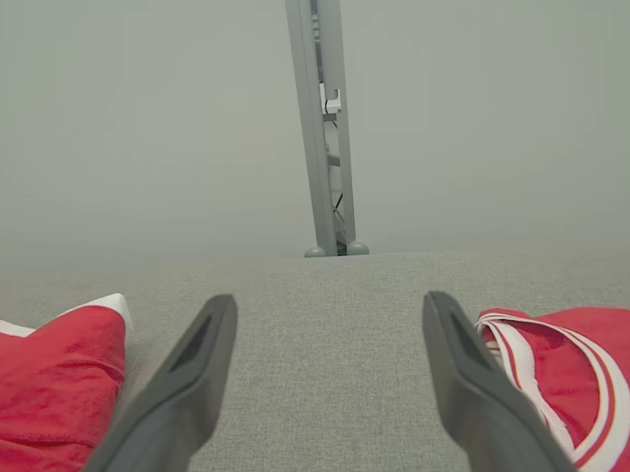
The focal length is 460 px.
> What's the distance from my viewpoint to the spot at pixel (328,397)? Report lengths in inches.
12.3 in
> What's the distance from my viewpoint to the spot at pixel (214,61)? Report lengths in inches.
28.5 in
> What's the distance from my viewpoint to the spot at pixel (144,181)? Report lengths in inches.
31.7 in
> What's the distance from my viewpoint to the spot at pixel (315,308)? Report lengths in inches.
16.3 in
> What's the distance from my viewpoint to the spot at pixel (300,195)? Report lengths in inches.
31.6 in
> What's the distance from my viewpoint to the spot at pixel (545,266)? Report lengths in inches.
18.0 in
